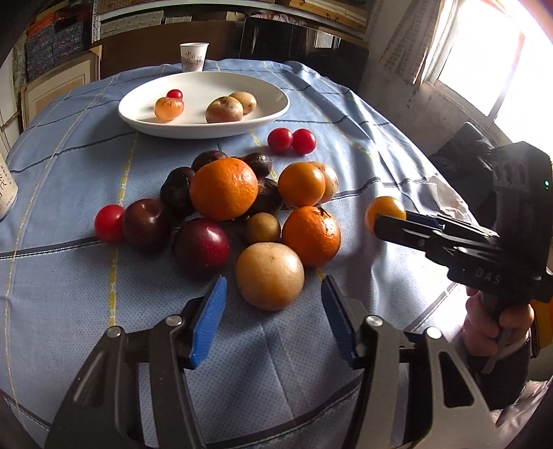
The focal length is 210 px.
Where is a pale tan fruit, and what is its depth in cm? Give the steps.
Pixel: (269, 270)
Endpoints: (235, 276), (304, 276)
Apparent size = 304 − 235 = 69 px
Real size ≈ 4.2 cm
Depth = focal length × real size / apparent size = 210 × 4.2 / 69 = 12.8 cm
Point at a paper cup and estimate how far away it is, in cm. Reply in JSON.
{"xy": [194, 63], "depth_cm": 37.2}
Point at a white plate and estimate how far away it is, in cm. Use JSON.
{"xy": [200, 88], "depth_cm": 31.5}
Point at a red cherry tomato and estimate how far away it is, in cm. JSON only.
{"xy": [108, 220], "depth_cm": 12.1}
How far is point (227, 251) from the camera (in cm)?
13.3
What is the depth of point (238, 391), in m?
0.093
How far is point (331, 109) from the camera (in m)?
0.359
